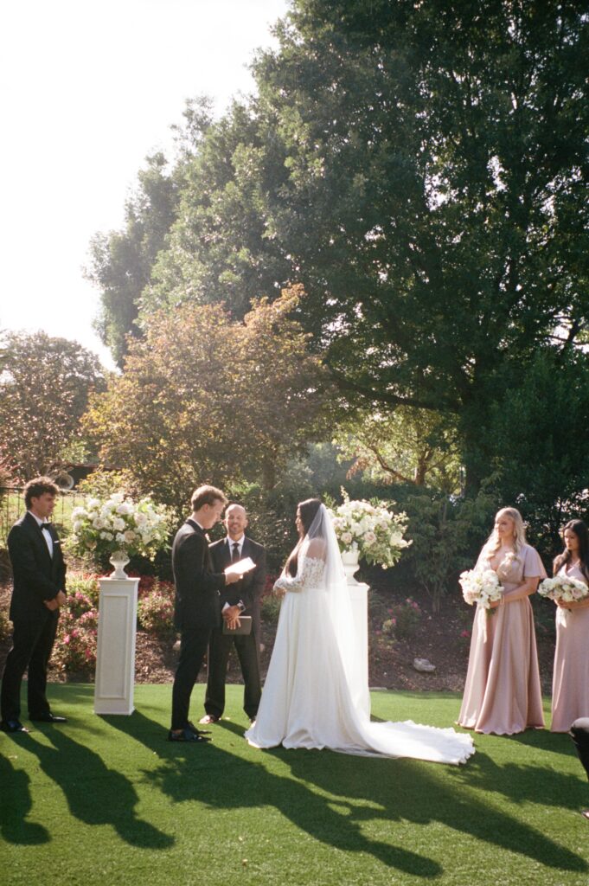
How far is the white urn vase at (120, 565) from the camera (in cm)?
838.3
